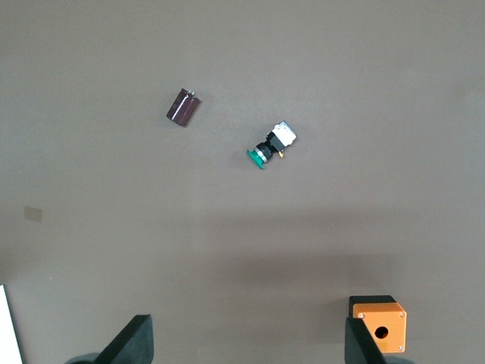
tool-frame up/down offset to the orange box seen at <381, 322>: 17 cm down
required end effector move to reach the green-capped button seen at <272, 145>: 1 cm right / 11 cm up / 37 cm forward
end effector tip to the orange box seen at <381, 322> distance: 42 cm
